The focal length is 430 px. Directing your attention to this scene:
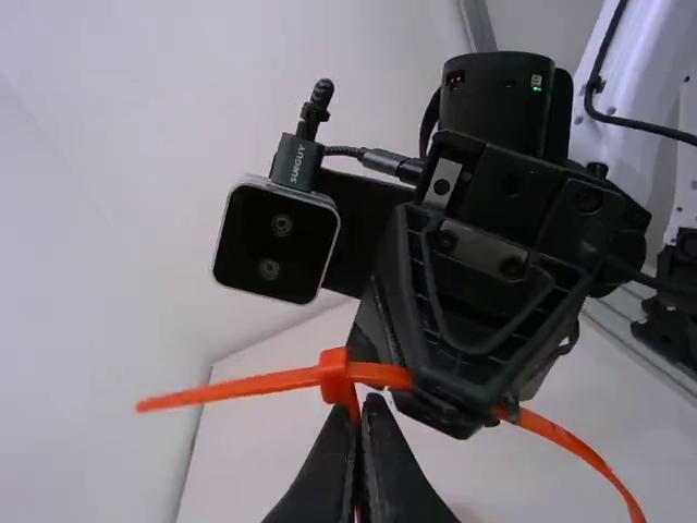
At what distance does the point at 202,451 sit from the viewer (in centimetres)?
72.8

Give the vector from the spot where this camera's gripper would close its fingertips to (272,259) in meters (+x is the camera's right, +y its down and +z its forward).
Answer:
(-0.033, -0.037, 0.070)

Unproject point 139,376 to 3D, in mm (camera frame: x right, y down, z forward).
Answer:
(-375, 190, 726)

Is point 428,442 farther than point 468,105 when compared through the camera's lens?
Yes

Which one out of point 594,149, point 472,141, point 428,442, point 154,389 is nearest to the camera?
point 472,141

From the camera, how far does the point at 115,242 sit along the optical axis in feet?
2.774

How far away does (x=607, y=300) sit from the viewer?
611 mm

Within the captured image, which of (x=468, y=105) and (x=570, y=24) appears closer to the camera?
(x=468, y=105)

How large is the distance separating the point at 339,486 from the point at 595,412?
0.548 metres

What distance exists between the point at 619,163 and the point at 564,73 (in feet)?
0.212

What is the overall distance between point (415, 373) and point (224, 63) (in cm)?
81.0

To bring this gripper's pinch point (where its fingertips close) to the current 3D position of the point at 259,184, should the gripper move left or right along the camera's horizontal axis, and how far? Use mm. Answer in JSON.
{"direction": "left", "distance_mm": 37}

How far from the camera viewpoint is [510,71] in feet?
0.669

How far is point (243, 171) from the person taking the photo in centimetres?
83.3

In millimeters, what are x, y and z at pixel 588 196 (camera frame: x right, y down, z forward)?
(72, -21, 131)

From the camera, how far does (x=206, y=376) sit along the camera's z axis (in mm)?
946

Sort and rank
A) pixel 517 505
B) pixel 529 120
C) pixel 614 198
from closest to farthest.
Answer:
1. pixel 614 198
2. pixel 529 120
3. pixel 517 505

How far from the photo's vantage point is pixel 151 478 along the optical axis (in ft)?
2.098

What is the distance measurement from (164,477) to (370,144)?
694 millimetres

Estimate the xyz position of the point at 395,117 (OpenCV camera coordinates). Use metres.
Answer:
(0.075, -0.295, 0.844)

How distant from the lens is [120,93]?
74.0cm

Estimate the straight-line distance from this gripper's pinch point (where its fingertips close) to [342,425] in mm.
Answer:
18

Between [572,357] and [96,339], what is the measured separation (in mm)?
715

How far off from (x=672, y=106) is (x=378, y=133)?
0.627 meters

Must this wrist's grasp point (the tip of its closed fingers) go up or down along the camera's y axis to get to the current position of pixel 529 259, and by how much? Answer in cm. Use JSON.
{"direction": "up", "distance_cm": 3.6}

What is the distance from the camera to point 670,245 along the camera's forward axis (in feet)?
1.291

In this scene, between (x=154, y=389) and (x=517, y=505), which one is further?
(x=154, y=389)
